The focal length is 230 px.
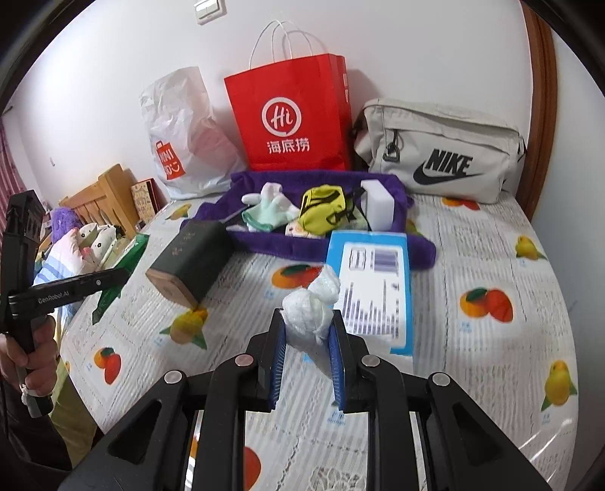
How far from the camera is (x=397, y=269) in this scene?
214 millimetres

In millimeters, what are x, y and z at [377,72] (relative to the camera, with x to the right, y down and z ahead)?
(154, -403, 374)

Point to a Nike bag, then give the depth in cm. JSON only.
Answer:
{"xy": [438, 151], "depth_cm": 33.6}

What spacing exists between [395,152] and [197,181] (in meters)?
0.435

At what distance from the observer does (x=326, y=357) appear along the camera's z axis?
111 mm

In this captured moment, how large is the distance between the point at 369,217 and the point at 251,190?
282 millimetres

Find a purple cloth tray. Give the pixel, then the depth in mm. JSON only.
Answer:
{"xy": [401, 189], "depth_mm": 357}

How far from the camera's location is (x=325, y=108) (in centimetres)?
36.4

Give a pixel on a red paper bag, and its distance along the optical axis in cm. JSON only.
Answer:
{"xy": [290, 117], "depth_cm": 39.2}

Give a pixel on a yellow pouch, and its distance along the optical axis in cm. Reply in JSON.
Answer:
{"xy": [325, 208], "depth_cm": 31.1}

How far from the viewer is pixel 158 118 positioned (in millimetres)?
368

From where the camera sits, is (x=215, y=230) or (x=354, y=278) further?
(x=215, y=230)

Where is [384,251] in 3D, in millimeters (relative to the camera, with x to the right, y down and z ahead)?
(80, -6, 233)

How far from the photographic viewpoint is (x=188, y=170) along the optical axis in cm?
45.5

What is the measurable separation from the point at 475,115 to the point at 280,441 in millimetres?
585

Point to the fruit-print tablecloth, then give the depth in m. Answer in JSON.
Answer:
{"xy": [491, 340], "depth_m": 0.189}

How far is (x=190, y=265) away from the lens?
273 millimetres

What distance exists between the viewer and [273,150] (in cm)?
45.6

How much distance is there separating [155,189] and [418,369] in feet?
3.438

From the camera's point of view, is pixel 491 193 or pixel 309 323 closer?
pixel 309 323

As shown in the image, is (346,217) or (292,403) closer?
(292,403)

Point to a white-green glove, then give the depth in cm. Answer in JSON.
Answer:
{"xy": [269, 208], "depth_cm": 38.7}

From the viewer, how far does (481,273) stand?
0.255 meters
